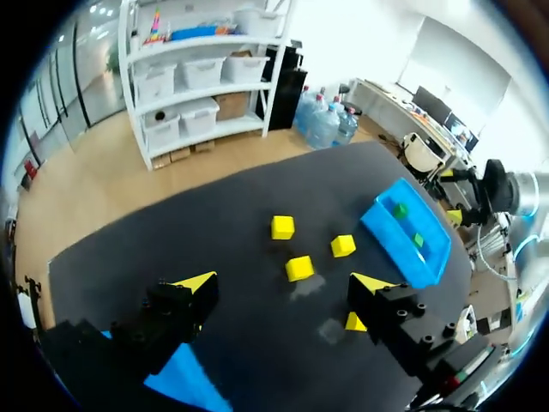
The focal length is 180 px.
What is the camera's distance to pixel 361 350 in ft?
0.72

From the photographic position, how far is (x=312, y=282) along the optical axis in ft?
0.91

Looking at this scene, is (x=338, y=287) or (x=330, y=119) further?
(x=330, y=119)

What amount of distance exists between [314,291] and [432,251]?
0.37 m

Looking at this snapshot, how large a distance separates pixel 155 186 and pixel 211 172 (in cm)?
46.3

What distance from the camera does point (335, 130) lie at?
1525 millimetres

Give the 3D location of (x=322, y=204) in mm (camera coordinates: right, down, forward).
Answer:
(83, -11, 376)

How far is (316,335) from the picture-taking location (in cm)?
22.9

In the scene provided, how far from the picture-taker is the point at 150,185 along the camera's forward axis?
1108mm

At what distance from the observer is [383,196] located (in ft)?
1.08

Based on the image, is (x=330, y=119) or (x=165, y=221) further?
(x=330, y=119)

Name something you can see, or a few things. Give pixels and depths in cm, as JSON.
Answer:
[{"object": "yellow cubes", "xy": [299, 269], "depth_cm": 25.7}]

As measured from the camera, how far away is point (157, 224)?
272 millimetres

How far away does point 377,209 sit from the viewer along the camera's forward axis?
1.060 feet

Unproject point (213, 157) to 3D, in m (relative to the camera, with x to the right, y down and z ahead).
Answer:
(-0.579, -0.436, 1.384)

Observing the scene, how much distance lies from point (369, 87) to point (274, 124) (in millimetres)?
1581

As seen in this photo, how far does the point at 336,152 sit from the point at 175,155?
130.1cm

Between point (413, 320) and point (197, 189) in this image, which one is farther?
point (197, 189)
